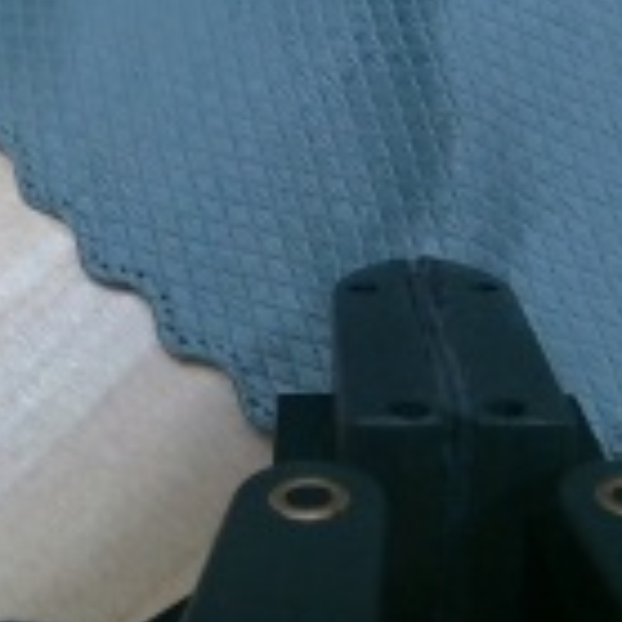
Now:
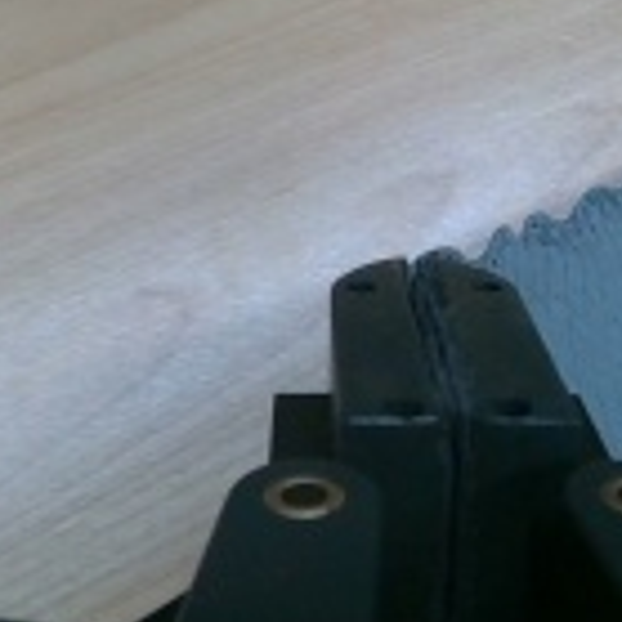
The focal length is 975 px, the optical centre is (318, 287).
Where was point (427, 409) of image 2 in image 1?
on the gripper
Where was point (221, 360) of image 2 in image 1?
out of view
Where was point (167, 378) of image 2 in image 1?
out of view
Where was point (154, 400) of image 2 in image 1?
out of view
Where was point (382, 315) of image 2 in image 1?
on the gripper
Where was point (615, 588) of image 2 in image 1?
on the gripper
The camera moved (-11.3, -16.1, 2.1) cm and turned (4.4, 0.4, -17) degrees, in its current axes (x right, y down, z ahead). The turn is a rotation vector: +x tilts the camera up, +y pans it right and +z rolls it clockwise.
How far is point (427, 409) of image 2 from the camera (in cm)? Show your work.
Match in image 1: it moves with the camera, so can't triangulate
Depth ≈ 8.4 cm
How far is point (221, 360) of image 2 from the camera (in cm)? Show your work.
Match in image 1: out of view, so can't triangulate
Depth ≈ 15.2 cm
